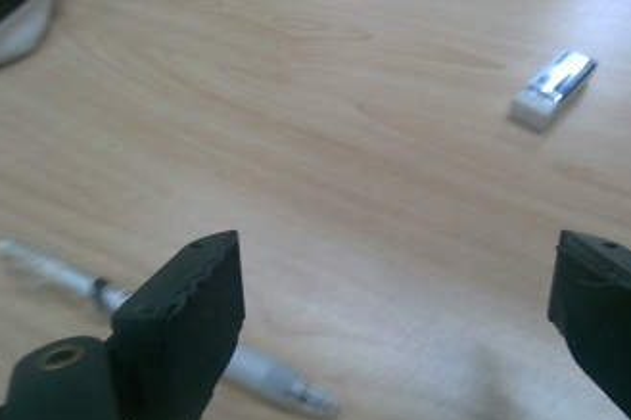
- Suppose the arm on whichever side of the frame is closer handles the eraser. Is that the left-side arm?
- No.
- Does the eraser come before or after the image centre in a right-to-left scan?
- Before.
